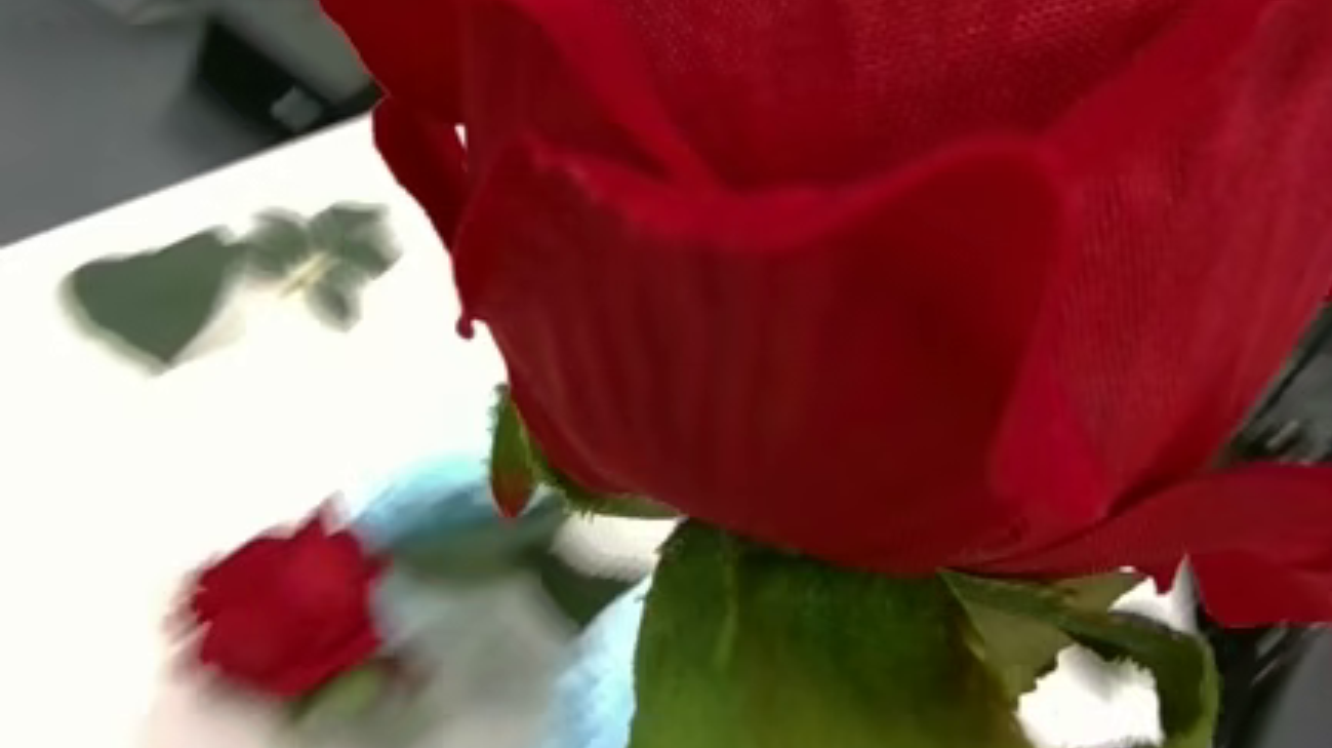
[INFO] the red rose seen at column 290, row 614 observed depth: 44.7 centimetres
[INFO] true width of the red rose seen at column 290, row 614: 6.6 centimetres
